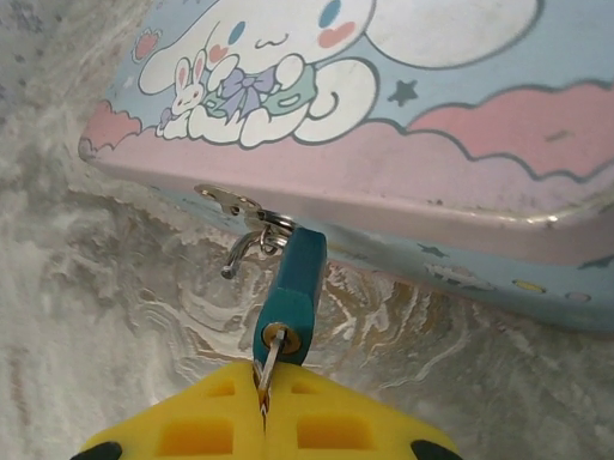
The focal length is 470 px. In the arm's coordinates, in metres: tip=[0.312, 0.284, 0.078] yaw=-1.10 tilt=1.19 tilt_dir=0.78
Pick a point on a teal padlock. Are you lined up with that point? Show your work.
Teal padlock: at (291, 302)
Going straight down, the gripper lands at: (400, 437)
Gap right in the picture ≈ 0.011 m (measured in the arm's xy plane; from this camera angle, the point appears left of the landing spot)
Gap up in the picture ≈ 0.013 m
Picture right, in the arm's axes = (cos(yaw), sin(yaw)) = (cos(-1.10), sin(-1.10)) = (0.454, -0.891)
Picture up, in the arm's axes = (-sin(yaw), cos(yaw)) = (0.891, 0.454)
Move = gap right * picture right + gap up * picture up = 0.011 * (0.454, -0.891) + 0.013 * (0.891, 0.454) = (0.017, -0.004) m
Goal = tip + move = (0.312, 0.284) + (0.017, -0.004) = (0.329, 0.280) m
Distance to move = sqrt(0.017^2 + (-0.004)^2) = 0.017 m
Lined up (within 0.02 m)? 0.017 < 0.02, so yes
